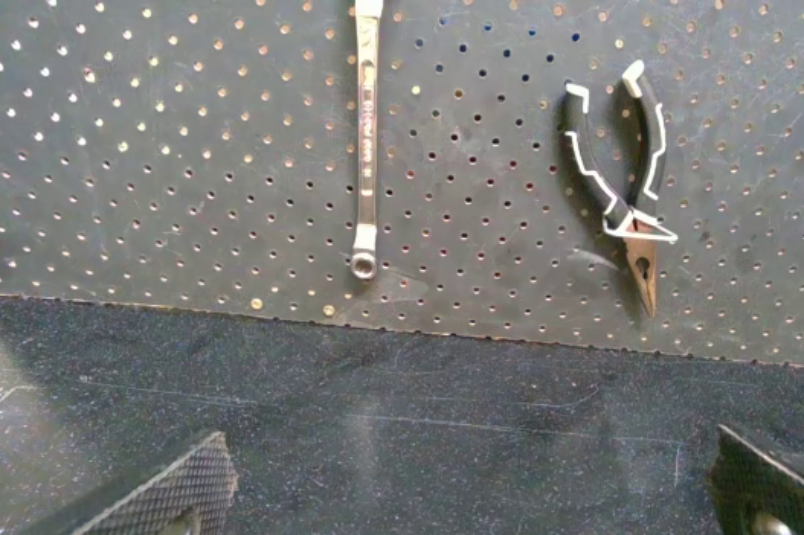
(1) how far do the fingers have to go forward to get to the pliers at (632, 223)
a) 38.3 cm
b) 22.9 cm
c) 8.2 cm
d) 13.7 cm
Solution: b
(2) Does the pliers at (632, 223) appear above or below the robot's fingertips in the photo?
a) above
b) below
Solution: a
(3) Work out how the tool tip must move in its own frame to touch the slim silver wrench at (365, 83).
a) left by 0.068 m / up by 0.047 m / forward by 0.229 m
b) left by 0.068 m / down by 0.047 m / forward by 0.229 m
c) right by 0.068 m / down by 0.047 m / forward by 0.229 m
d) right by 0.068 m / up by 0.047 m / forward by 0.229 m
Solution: a
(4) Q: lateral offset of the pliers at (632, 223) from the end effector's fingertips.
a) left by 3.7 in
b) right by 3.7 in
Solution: b
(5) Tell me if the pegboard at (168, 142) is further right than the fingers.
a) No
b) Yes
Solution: a
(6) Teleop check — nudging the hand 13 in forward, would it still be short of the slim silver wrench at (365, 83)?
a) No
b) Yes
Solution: a
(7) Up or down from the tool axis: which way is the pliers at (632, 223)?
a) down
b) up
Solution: a
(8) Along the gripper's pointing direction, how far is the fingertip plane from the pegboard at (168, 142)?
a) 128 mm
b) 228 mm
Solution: b
